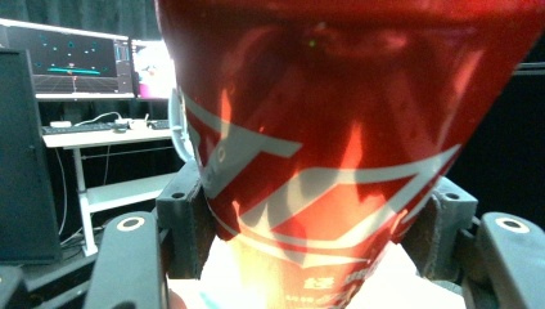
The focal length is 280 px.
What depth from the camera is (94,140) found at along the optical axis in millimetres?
1264

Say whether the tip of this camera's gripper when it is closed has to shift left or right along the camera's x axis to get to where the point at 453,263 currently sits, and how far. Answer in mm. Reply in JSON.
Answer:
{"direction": "right", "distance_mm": 39}

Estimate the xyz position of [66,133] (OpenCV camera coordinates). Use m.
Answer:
(-0.988, -0.100, 1.330)

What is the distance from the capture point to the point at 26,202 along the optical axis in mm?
1285

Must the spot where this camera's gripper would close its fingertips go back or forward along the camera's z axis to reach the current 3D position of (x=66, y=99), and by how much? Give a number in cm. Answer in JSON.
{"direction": "forward", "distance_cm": 134.0}

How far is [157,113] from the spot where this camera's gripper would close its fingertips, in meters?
1.880

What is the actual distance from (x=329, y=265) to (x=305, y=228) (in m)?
0.016

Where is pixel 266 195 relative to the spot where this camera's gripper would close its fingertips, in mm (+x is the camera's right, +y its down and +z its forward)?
(-12, 2, -55)

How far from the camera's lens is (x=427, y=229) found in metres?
0.076

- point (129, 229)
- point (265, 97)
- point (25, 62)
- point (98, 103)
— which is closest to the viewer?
point (265, 97)

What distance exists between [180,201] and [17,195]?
1666 millimetres

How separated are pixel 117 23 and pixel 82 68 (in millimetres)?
351

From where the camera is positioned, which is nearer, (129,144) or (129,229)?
(129,229)

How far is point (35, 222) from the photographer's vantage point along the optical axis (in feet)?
4.313

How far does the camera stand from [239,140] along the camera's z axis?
51mm

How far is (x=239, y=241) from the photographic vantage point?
7.1 cm

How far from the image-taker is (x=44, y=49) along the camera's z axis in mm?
1341

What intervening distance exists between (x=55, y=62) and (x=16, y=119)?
1.193 ft

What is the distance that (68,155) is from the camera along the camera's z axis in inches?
61.68

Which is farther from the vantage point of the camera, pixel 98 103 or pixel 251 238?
pixel 98 103

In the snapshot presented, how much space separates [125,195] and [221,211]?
1887 millimetres

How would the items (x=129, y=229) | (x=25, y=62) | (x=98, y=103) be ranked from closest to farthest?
(x=129, y=229) < (x=25, y=62) < (x=98, y=103)

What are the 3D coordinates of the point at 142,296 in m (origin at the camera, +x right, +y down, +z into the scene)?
(-0.023, 0.025, 0.049)

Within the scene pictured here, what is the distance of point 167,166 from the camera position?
1.966m

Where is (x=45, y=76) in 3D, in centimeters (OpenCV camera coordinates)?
(-111.9, -38.3, 136.8)

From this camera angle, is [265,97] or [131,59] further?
[131,59]

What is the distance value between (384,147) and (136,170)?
78.07 inches
